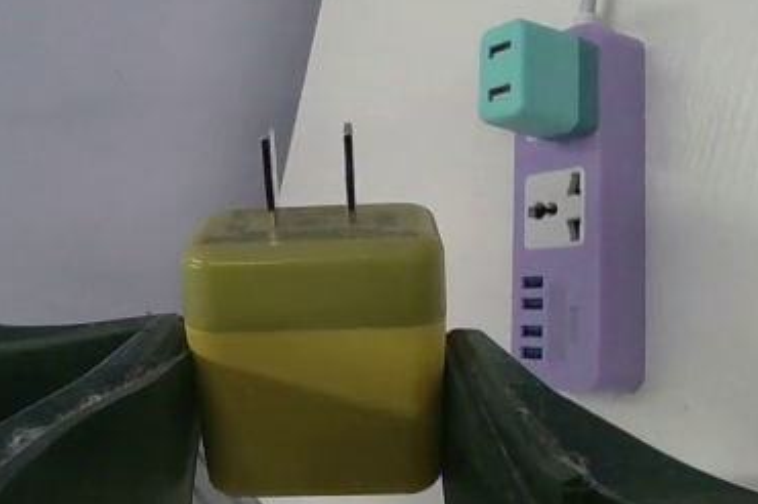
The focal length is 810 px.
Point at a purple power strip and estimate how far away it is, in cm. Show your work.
Location: (578, 189)
Endpoints: (517, 208), (644, 208)
Size in the image = 644 − 517 = 127 px
Real size ≈ 5.4 cm
Depth = focal length × real size ÷ size in the image = 810 × 5.4 ÷ 127 = 34.4 cm
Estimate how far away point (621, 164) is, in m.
0.34
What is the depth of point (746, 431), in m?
0.30
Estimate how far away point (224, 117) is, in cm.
63.6
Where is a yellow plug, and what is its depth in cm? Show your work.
Location: (314, 302)
Endpoints: (185, 310), (443, 310)
Size in the image = 443 − 185 = 258 px
Real size ≈ 3.9 cm
Depth = focal length × real size ÷ size in the image = 810 × 3.9 ÷ 258 = 12.2 cm
